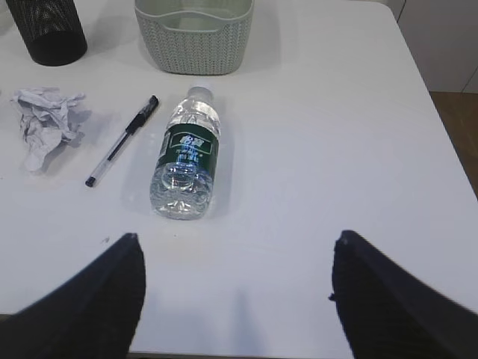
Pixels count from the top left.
Operator: Measure the width of the bottle from the image. Measure in mm.
Robot: approximately 55 mm
Operator: Which is the more faraway one, the paper or the bottle?
Robot: the paper
